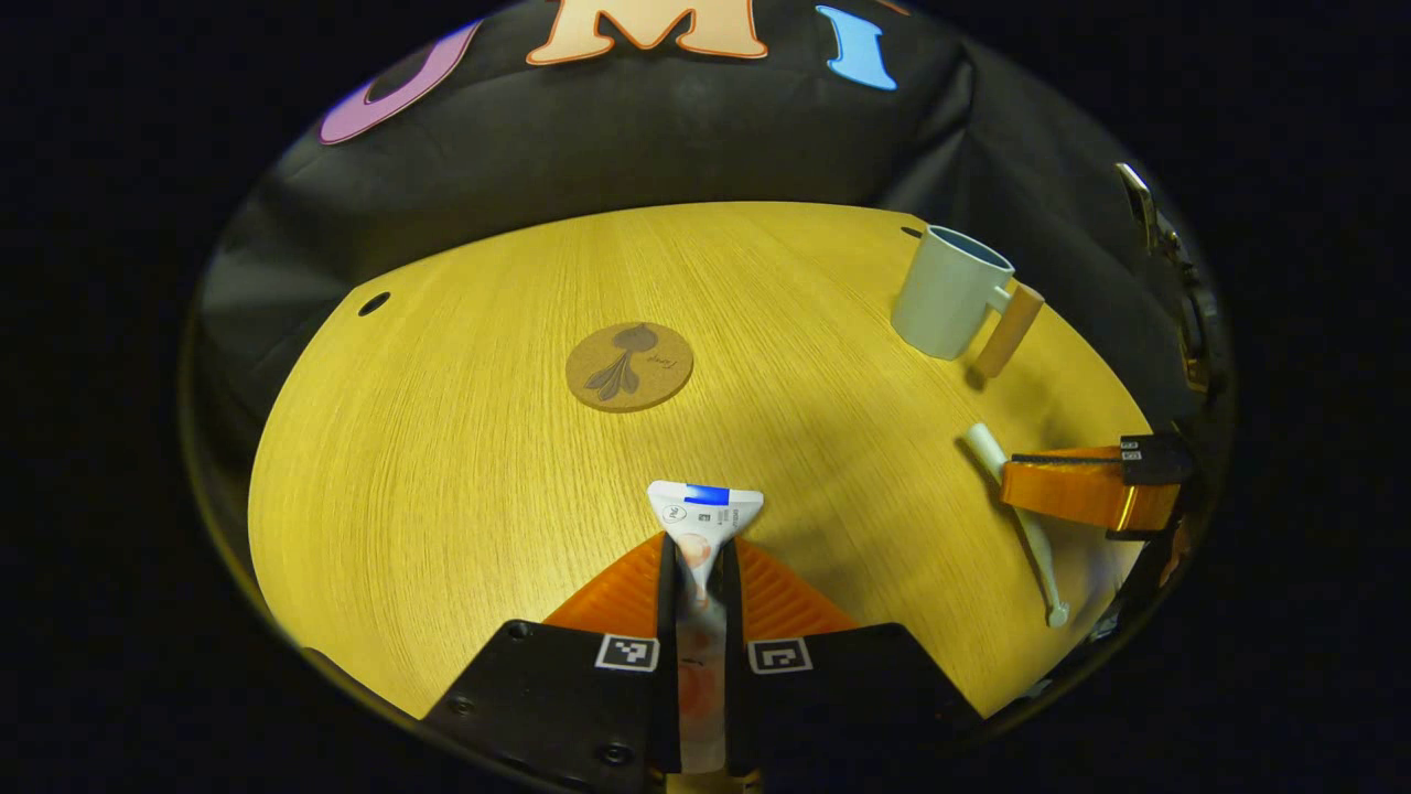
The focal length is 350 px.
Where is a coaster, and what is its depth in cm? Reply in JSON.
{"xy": [629, 365], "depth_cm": 21.9}
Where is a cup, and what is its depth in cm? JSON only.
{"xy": [957, 277], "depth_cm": 17.6}
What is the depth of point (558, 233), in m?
0.394
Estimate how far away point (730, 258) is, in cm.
33.6
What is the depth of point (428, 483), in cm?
15.4
